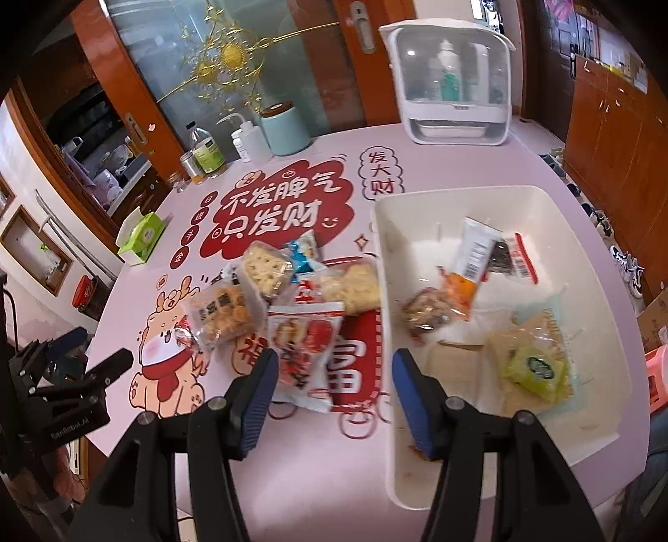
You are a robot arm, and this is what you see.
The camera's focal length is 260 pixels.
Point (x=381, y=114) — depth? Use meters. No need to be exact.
0.59
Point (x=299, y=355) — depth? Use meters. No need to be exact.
0.26
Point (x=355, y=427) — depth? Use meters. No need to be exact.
0.24
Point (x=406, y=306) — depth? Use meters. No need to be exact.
0.27
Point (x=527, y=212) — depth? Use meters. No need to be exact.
0.27
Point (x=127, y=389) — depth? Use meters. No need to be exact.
0.34
